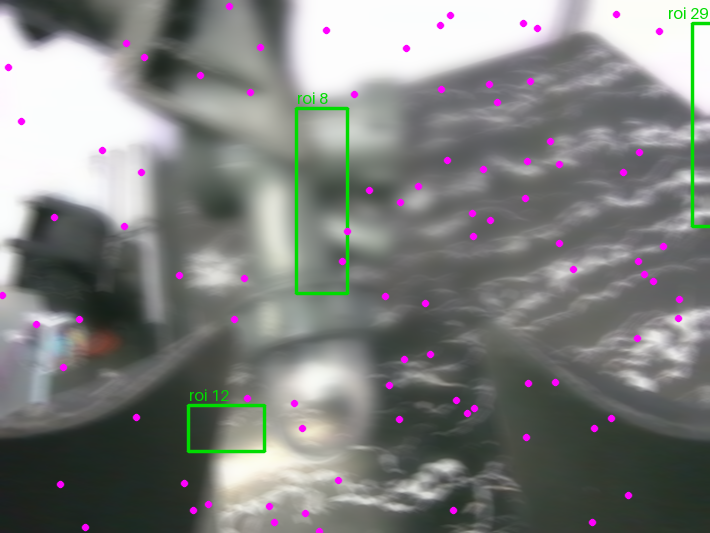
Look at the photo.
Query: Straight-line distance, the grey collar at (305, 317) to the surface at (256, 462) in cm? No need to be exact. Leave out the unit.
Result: 27
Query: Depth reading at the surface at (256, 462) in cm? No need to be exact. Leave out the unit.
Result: 39
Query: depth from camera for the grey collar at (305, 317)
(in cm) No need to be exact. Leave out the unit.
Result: 17
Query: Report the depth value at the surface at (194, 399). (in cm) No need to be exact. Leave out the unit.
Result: 11
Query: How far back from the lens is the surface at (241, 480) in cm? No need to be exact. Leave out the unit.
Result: 38
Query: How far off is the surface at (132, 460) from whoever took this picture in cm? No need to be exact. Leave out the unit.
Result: 8
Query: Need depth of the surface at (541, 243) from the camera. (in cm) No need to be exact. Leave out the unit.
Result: 49
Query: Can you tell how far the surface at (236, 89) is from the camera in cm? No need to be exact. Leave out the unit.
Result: 19
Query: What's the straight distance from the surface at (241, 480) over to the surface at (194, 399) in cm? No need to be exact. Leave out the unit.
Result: 31
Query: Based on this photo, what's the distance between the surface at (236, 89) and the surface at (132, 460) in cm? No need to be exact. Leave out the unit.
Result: 16
